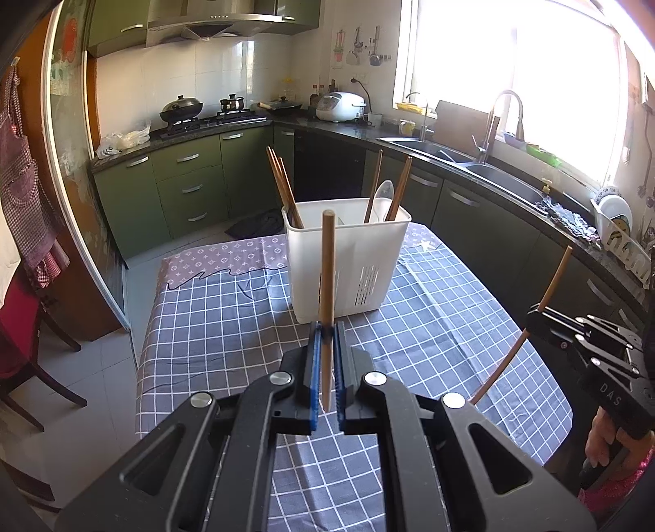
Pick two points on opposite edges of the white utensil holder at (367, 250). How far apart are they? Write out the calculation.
Real size ≈ 16.1 cm
Edge pixels: (344, 199), (357, 313)
Size in pixels = √((357 - 344)² + (313 - 199)²) = 115 px
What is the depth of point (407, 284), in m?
0.423
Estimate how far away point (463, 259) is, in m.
0.867
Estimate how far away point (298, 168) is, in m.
1.533
